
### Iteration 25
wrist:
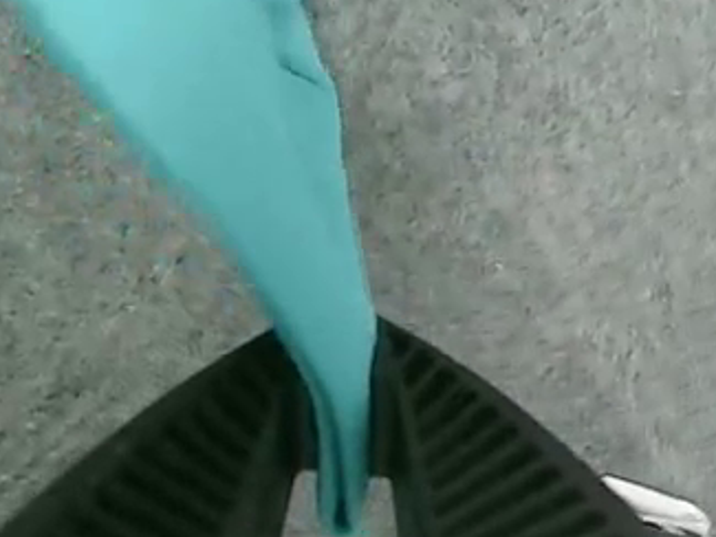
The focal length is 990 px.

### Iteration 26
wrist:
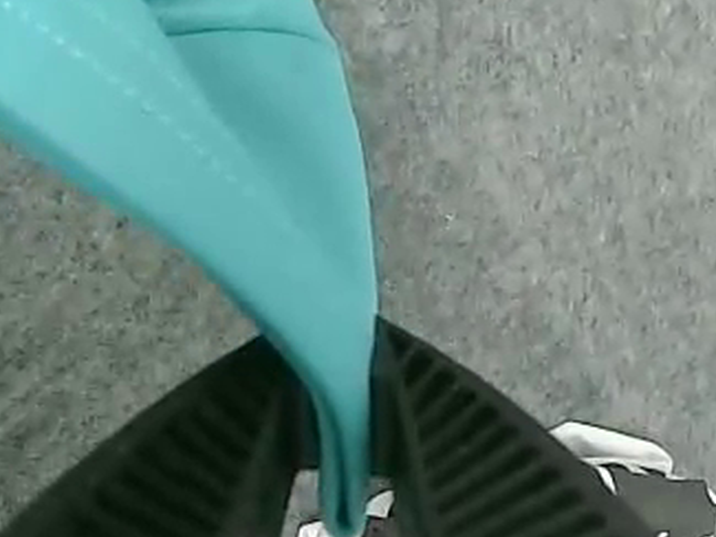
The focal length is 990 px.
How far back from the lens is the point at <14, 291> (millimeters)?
267mm
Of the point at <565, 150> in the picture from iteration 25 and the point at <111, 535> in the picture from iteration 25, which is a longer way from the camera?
the point at <565, 150> in the picture from iteration 25
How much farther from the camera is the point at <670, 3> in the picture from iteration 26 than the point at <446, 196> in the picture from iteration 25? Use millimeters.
57mm
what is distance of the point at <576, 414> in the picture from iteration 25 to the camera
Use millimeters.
386mm
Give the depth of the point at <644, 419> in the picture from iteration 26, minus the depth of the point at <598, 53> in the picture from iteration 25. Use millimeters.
82mm
